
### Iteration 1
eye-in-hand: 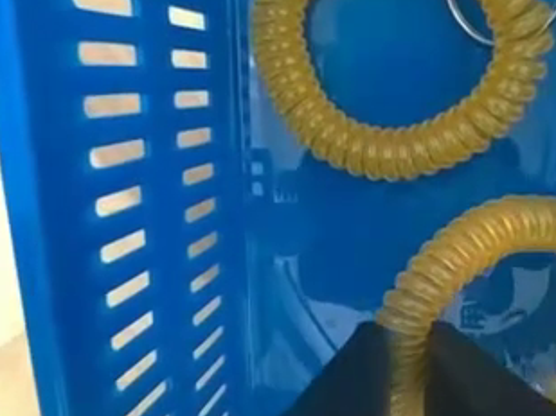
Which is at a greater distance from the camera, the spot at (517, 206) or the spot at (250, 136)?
spot at (250, 136)
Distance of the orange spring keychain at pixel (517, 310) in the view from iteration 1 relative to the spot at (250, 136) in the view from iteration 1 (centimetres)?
6.7
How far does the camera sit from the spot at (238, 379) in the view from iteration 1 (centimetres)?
12.8

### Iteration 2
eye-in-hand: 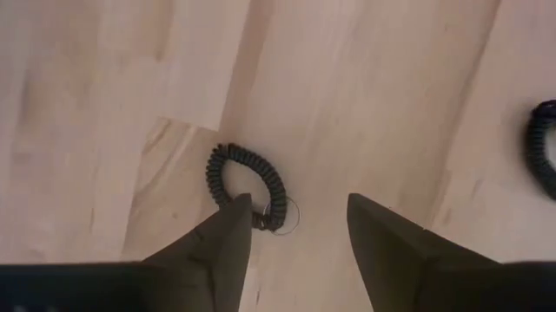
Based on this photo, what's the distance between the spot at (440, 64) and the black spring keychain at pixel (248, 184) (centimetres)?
13.2
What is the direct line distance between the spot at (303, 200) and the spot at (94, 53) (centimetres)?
16.3

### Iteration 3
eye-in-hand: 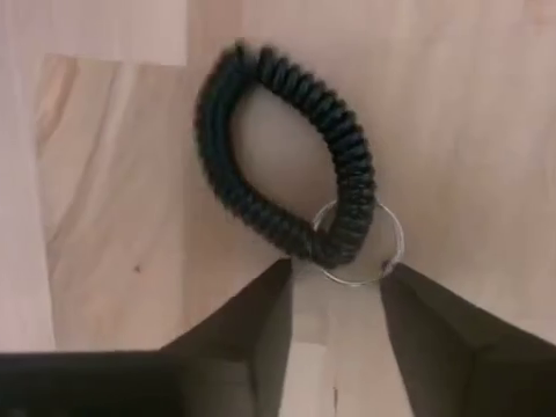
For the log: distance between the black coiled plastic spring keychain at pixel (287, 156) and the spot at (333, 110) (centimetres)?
1.7
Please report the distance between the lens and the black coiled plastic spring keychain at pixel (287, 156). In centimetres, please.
10.0
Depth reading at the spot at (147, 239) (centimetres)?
11.3
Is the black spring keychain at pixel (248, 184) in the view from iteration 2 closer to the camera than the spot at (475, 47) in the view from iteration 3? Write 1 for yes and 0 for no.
0

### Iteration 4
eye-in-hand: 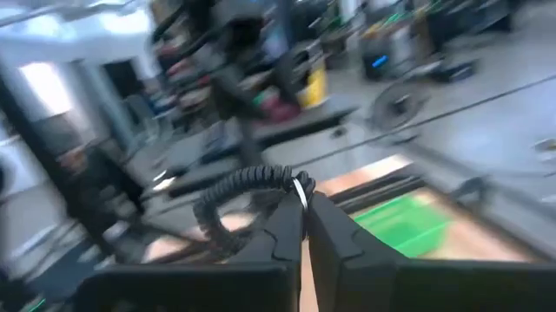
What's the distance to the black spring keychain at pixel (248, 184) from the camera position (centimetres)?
12.2
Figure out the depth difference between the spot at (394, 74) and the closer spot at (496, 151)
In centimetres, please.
263.8
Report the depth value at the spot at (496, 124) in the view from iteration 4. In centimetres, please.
256.1

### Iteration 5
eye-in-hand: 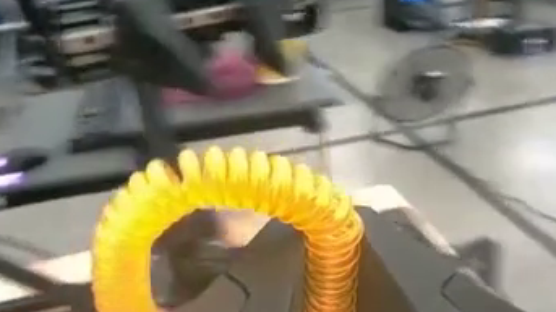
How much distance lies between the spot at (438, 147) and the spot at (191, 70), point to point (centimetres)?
287.4
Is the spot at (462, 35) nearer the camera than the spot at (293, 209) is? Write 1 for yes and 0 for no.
0
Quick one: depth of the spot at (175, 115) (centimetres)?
107.4
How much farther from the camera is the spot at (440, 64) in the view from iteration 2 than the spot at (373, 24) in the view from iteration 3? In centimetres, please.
7.1
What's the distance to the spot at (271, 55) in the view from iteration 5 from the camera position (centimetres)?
32.2
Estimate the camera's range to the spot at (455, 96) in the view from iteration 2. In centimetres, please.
16.0
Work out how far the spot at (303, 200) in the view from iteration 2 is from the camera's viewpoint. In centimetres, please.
17.2
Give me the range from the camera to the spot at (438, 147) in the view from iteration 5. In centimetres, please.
299.8
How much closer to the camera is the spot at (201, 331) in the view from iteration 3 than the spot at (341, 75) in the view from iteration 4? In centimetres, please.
613.8
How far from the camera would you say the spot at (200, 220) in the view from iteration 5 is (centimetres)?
75.8
